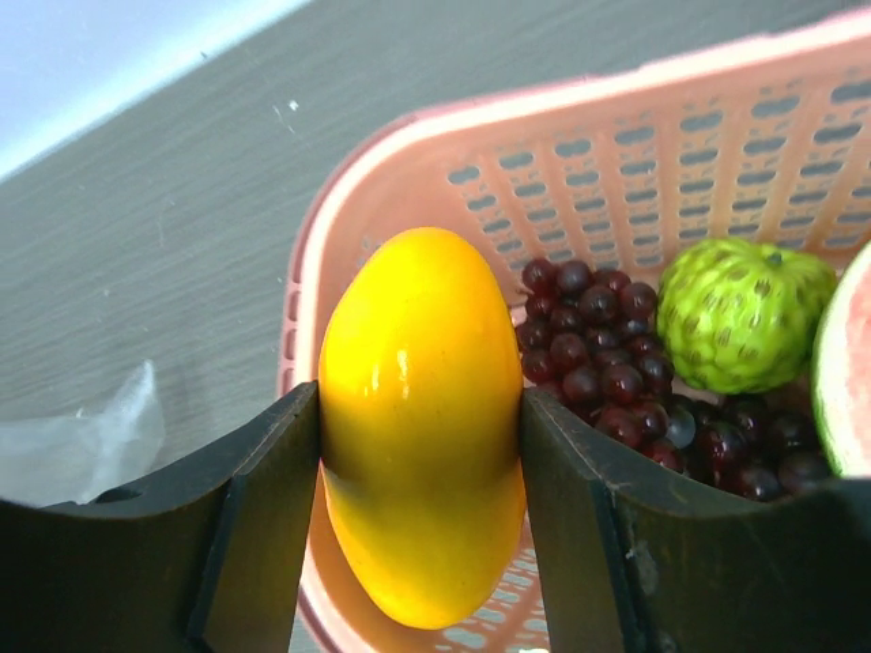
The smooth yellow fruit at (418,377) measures 5.0 cm across.
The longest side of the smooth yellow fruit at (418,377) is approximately 10.9 cm.
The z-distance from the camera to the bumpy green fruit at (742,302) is 21.9 cm.
